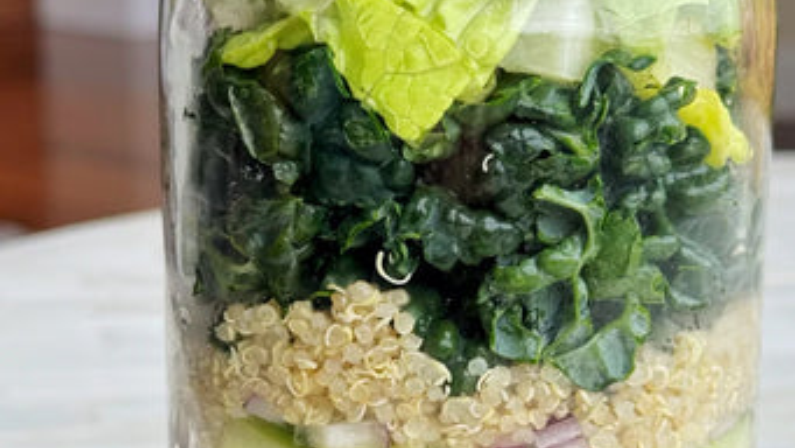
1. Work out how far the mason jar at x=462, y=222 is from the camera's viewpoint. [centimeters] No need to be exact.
41 centimeters
